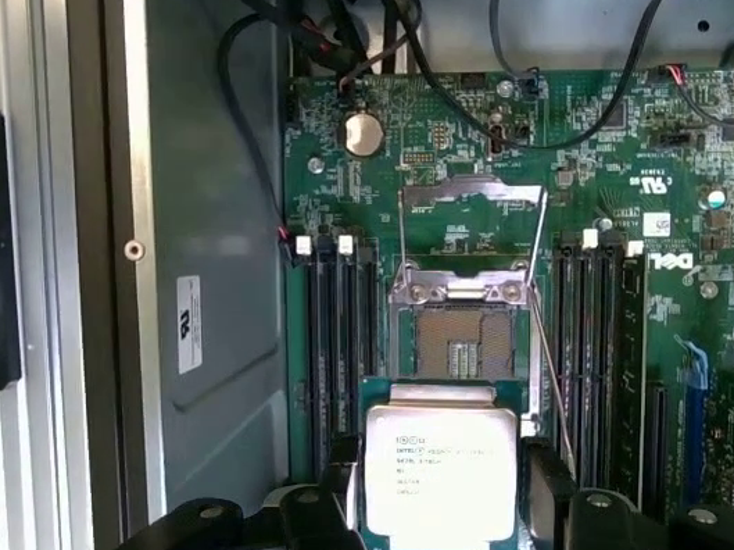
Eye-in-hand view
Which one's further back, the point at (63, 234) or the point at (543, 386)? Answer in a sentence.
The point at (63, 234) is further away.

In this picture, how far from the camera is the point at (82, 214), in cm? Answer in a sentence.
It's about 13.2 centimetres away.

Between the point at (190, 404) and the point at (589, 221), which is nearer the lens? Answer in a sentence.
The closer one is the point at (190, 404).

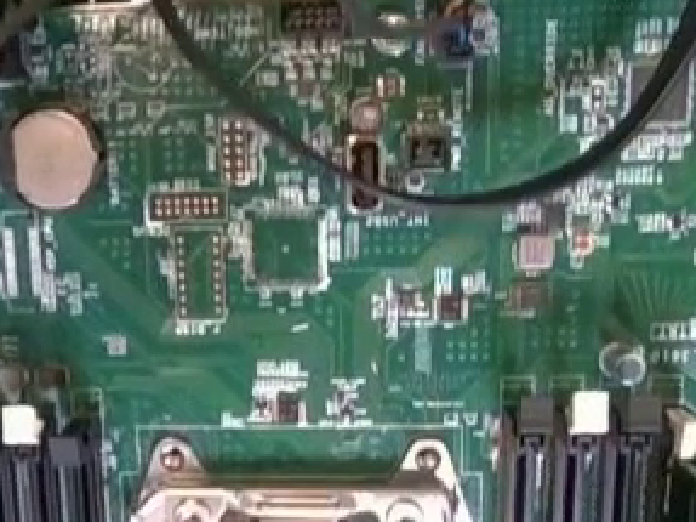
In this picture, how far from the camera is the point at (221, 214), in cm? Answer in a sentence.
It's about 20.3 centimetres away.

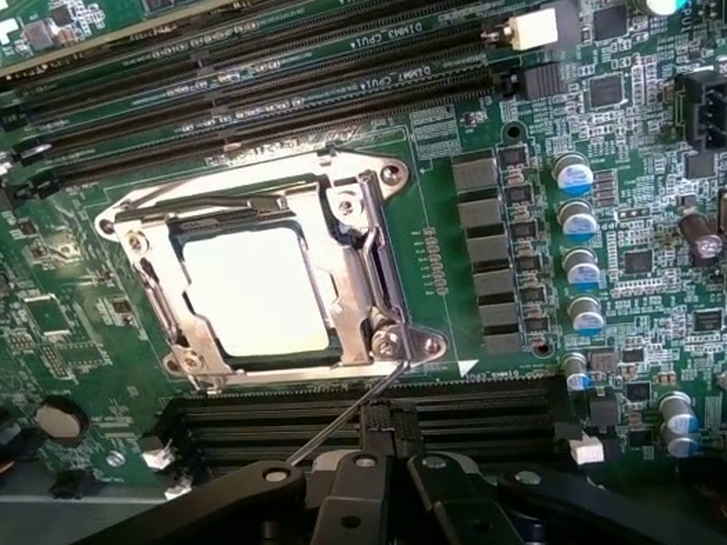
In this picture, how far from the camera is the point at (159, 347), in cm? Answer in a sentence.
It's about 19.3 centimetres away.

